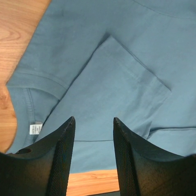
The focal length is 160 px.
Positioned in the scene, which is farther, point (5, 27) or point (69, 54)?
point (69, 54)

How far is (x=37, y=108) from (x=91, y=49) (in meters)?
0.129

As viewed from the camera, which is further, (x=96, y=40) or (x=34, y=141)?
(x=34, y=141)

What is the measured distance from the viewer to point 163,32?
0.863 ft

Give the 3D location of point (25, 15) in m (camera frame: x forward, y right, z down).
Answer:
(0.195, -0.090, -0.103)

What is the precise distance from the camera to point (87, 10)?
212mm

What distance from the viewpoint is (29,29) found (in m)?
0.203

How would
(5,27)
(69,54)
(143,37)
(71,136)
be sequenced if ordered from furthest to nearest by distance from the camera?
(143,37) → (69,54) → (5,27) → (71,136)

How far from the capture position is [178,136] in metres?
0.420

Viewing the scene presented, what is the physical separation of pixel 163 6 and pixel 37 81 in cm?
22.2

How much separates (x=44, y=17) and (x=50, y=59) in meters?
0.054

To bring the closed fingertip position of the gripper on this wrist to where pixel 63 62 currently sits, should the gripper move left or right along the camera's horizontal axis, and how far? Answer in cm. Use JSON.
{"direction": "left", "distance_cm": 4.8}

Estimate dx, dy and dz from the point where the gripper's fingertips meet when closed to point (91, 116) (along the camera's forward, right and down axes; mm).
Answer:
(152, -9, 13)

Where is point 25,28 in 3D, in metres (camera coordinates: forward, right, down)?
(0.202, -0.094, -0.089)

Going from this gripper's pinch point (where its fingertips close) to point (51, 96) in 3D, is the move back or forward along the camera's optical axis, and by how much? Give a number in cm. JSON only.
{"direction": "forward", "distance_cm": 10.9}

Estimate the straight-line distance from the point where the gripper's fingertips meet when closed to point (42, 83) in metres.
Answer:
0.132

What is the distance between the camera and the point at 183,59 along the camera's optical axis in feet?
0.989

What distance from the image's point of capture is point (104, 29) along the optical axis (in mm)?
232

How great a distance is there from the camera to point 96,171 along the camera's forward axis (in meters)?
0.390

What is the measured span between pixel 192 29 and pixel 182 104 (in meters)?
0.162

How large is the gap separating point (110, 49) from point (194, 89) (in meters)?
0.226

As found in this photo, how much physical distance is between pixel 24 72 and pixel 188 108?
354 mm

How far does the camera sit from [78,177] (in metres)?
0.379

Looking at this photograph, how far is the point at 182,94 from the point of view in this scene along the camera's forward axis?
1.140 ft

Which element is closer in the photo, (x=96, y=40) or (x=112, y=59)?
(x=96, y=40)

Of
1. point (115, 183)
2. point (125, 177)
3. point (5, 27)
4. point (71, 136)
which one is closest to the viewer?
point (125, 177)

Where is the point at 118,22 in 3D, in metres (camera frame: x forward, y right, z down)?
(0.233, 0.029, -0.110)
